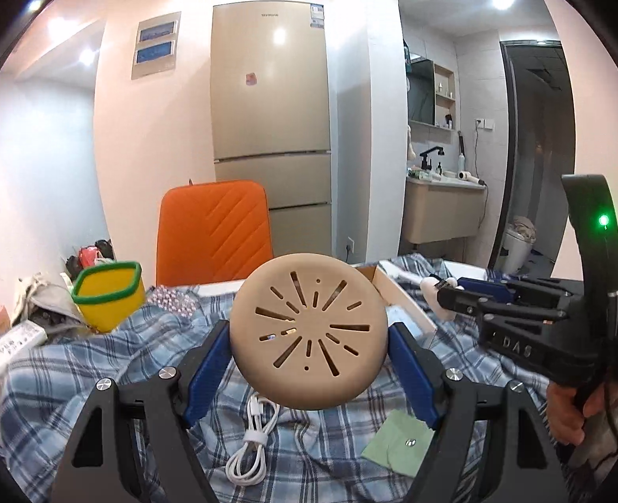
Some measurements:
Distance (the green cloth located at 400,442, the round beige slotted disc located at 308,331) (centimetres):
19.0
the yellow bin located at 108,294 ↔ the surface at 396,421 distance (centimetres):
42.2
measured distance the surface at 293,242 to the surface at 377,119 (centimetres):
77.2
viewer distance to the round beige slotted disc located at 308,331 (centimetres):
10.5
camera depth of the yellow bin located at 108,294 (centimetres):
27.2
the green cloth located at 400,442 depth (from camera) (centimetres):
17.2
viewer distance to the surface at 431,250 (centimetres):
207.9
depth at the surface at 396,421 (centimetres):
20.0
